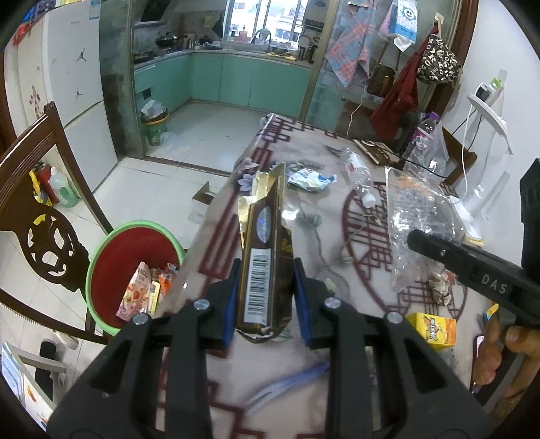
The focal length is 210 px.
distance from camera to the spot at pixel (x=415, y=186) (inches) = 6.7
nearest pick (the spot at pixel (x=115, y=107), the spot at pixel (x=296, y=176)) = spot at pixel (x=296, y=176)
the spot at pixel (x=328, y=327) camera range (inches) = 2.7
estimated depth of the spot at pixel (x=188, y=237) (inches) = 45.0
the spot at pixel (x=120, y=153) or the spot at pixel (x=211, y=120) farther away = spot at pixel (x=211, y=120)
the spot at pixel (x=211, y=120)–the spot at pixel (x=296, y=176) distance (inches) = 80.3
the spot at pixel (x=120, y=153) → the spot at pixel (x=328, y=327) length (inches) = 81.4
